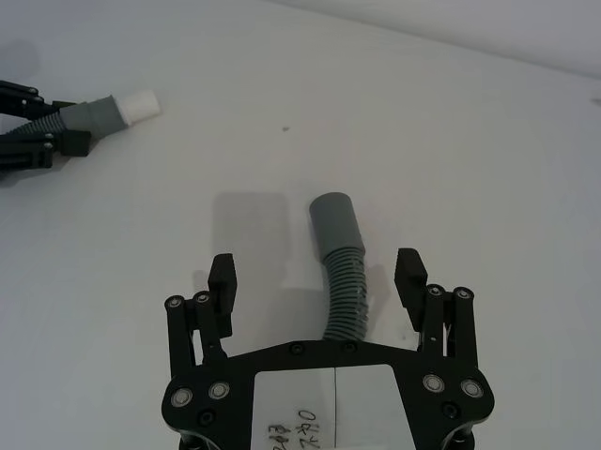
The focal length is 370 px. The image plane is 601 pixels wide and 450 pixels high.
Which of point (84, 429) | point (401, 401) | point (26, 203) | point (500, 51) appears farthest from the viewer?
point (500, 51)

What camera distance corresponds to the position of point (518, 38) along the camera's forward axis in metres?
0.318

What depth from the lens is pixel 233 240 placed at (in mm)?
230

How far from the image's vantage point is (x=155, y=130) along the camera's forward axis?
0.873 ft

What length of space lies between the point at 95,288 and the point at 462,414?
7.93 inches

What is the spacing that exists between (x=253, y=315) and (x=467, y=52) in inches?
11.03

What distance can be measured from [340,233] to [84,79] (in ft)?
0.783

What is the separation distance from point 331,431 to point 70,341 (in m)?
0.172

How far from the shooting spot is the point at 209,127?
268 mm

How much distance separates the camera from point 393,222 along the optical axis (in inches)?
9.38

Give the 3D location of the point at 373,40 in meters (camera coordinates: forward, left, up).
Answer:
(0.315, -0.061, 0.158)

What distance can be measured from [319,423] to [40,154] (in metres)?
0.245

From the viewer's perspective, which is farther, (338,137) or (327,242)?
(338,137)

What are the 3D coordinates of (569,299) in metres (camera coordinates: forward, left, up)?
(0.221, -0.161, -0.045)

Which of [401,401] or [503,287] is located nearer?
[401,401]

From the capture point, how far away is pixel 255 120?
27.2cm

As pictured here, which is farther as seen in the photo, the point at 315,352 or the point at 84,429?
the point at 84,429

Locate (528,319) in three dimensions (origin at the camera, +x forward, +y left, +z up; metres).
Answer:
(0.214, -0.132, -0.055)

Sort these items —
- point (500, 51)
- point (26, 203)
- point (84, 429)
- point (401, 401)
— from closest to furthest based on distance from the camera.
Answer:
1. point (401, 401)
2. point (84, 429)
3. point (26, 203)
4. point (500, 51)

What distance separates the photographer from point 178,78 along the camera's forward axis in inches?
11.39

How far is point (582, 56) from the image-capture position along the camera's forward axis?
31.4 cm

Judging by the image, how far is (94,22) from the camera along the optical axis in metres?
0.315

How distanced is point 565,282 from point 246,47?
0.291m
